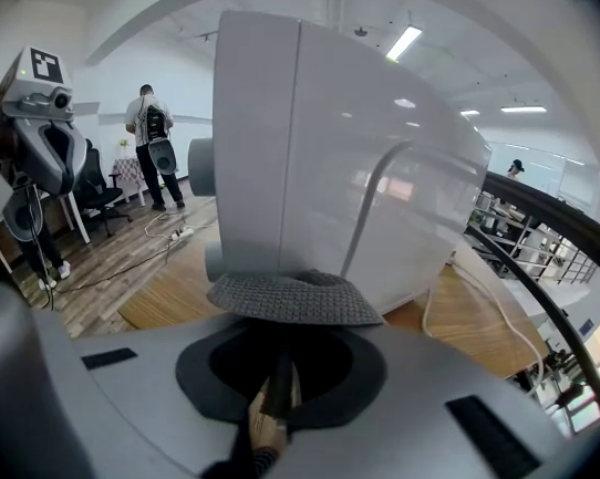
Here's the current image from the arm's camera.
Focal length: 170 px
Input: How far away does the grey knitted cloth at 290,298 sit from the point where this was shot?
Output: Along the camera's viewing axis, the grey knitted cloth at 290,298 is 9 centimeters out.
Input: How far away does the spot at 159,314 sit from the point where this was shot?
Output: Along the camera's viewing axis, the spot at 159,314 is 18 centimeters out.
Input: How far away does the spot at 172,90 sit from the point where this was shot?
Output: Along the camera's viewing axis, the spot at 172,90 is 189 centimeters out.
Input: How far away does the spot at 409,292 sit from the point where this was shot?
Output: Along the camera's viewing axis, the spot at 409,292 is 21 centimeters out.
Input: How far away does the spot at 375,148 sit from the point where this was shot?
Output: Along the camera's viewing axis, the spot at 375,148 is 7 centimeters out.
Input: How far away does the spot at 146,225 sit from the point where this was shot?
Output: Along the camera's viewing axis, the spot at 146,225 is 160 centimeters out.
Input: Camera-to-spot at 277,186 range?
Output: The spot at 277,186 is at a depth of 8 centimeters.
